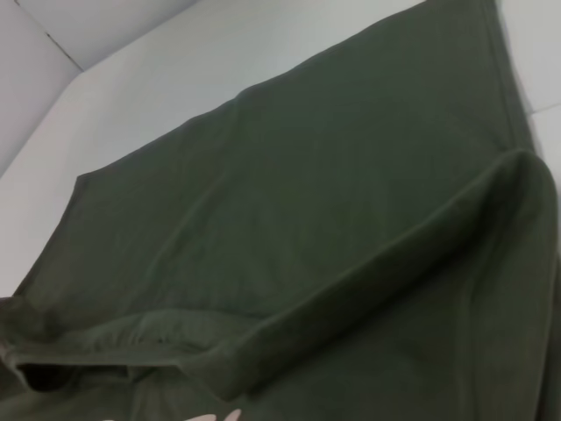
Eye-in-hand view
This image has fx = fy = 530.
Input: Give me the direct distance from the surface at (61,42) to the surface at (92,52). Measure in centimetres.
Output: 6.7
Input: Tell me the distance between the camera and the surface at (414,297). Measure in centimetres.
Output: 28.1
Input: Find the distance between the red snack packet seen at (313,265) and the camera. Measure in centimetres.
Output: Can't see any red snack packet.
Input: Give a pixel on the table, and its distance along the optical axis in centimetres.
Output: (158,79), 80.1 centimetres
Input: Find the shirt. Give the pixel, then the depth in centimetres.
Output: (308,175), 41.4 centimetres
